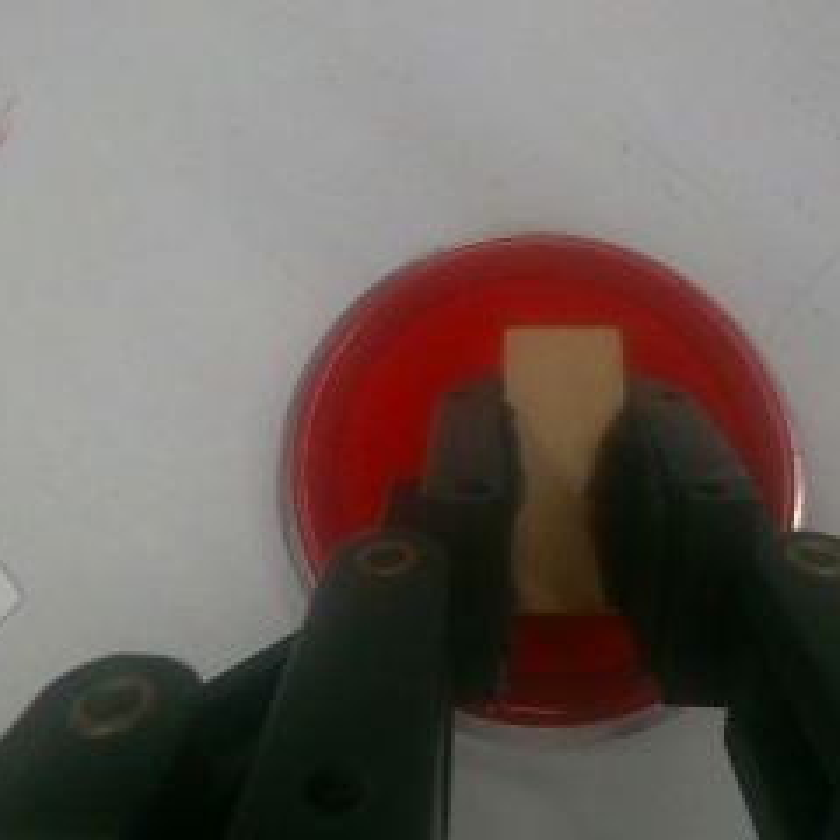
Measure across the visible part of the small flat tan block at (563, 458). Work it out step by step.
True span ≈ 3.5 cm
Endpoints: (563, 327), (563, 614)
Span in pixels = 614 - 327 = 287 px
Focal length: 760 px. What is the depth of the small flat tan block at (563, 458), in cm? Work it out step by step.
Distance = focal length · true span / span in pixels = 760 · 3.5 / 287 = 9.3 cm
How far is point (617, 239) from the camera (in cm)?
14.3
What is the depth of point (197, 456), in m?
0.128
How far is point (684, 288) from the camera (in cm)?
12.3
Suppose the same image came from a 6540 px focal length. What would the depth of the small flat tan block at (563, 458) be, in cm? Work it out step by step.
Distance = focal length · true span / span in pixels = 6540 · 3.5 / 287 = 79.8 cm
